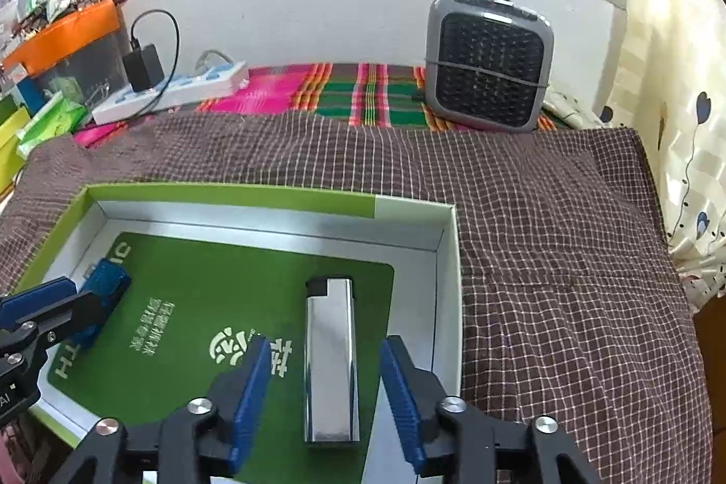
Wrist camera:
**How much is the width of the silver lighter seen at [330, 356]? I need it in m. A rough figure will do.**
about 0.02m

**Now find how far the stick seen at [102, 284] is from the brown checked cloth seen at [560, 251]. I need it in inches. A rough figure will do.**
about 11in

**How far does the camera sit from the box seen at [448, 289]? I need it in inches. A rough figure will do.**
about 5in

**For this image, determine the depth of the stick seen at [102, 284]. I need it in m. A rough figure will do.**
about 0.15m

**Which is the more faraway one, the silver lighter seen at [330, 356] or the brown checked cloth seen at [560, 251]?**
the brown checked cloth

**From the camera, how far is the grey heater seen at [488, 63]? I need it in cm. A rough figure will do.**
about 21cm

